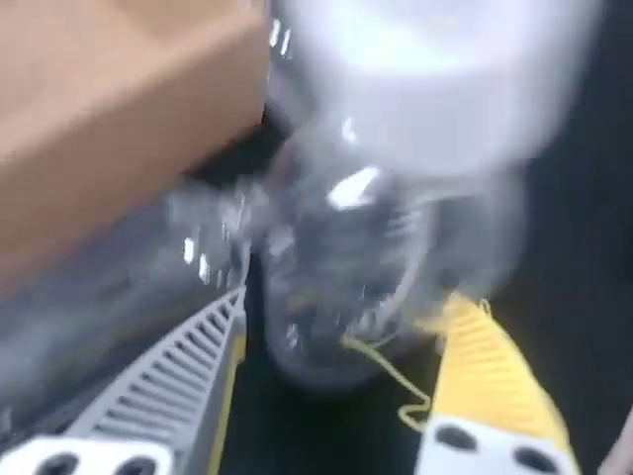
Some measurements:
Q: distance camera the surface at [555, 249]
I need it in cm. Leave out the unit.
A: 17.4
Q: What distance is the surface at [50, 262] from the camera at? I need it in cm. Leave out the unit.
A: 14.9
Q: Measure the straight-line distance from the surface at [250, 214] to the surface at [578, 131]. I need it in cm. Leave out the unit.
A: 15.5
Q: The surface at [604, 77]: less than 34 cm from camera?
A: yes
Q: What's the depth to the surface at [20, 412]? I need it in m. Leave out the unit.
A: 0.126
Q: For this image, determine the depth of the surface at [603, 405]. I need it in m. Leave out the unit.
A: 0.146
